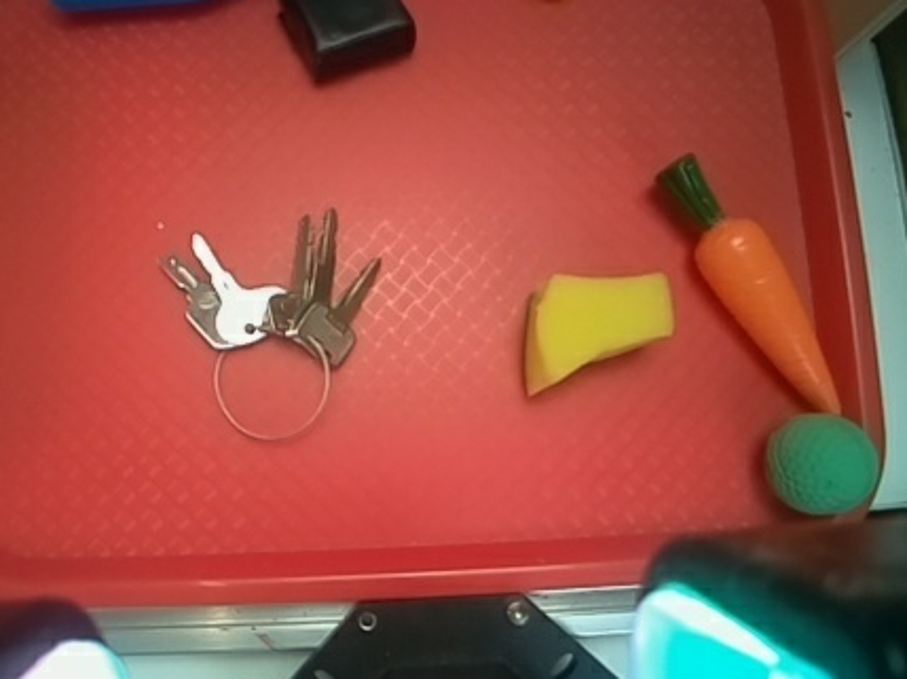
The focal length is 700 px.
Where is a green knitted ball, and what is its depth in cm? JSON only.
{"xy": [823, 464], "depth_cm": 26.0}
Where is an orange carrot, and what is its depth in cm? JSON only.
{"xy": [757, 297], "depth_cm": 27.6}
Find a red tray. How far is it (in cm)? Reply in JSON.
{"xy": [64, 493], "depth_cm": 28.6}
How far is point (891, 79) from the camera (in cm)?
31.2
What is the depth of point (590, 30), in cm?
30.8
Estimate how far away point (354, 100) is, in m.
0.30
